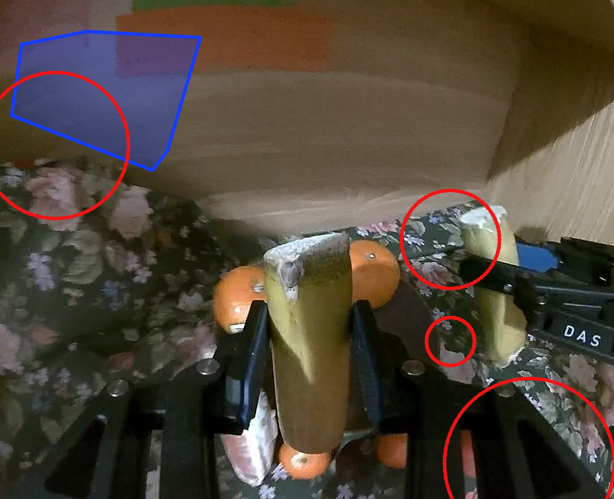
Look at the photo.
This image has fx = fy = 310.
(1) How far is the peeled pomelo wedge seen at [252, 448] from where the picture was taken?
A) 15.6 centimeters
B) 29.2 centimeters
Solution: A)
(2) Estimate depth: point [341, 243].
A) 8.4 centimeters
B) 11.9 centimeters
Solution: B)
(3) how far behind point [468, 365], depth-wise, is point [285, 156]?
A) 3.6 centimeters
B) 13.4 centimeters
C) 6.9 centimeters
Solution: C)
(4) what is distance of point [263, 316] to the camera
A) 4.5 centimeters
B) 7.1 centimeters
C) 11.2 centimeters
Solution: C)
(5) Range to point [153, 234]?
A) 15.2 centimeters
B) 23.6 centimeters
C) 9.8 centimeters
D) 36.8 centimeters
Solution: B)
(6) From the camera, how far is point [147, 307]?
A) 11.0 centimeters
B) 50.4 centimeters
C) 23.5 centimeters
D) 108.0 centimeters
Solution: C)
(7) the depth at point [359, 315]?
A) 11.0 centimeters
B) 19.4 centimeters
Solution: A)
